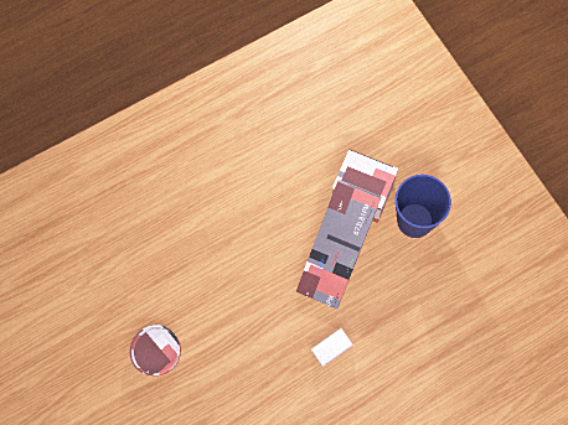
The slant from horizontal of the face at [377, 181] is 0 degrees.
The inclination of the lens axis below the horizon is 74 degrees.
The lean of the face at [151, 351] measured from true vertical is 90 degrees.
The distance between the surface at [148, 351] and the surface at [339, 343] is 28.4 centimeters.
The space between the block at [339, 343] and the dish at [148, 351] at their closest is 19.3 centimeters.
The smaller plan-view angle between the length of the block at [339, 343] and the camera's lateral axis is 34 degrees.
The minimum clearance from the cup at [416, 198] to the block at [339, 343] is 17.5 centimeters.
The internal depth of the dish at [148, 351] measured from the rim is 1.5 centimeters.
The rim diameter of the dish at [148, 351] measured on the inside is 6.8 centimeters.
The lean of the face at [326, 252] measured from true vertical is 60 degrees.
